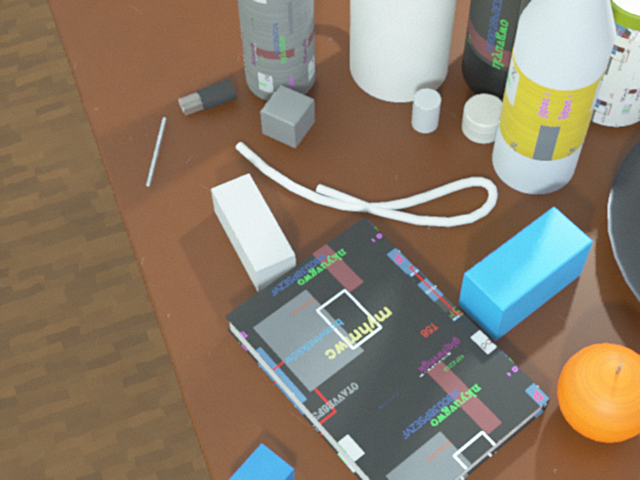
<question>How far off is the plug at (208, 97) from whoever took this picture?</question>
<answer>82.0 cm</answer>
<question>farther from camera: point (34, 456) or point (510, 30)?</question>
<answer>point (34, 456)</answer>
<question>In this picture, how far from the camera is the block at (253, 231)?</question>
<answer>73.6 cm</answer>
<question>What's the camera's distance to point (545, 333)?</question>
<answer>72.4 cm</answer>
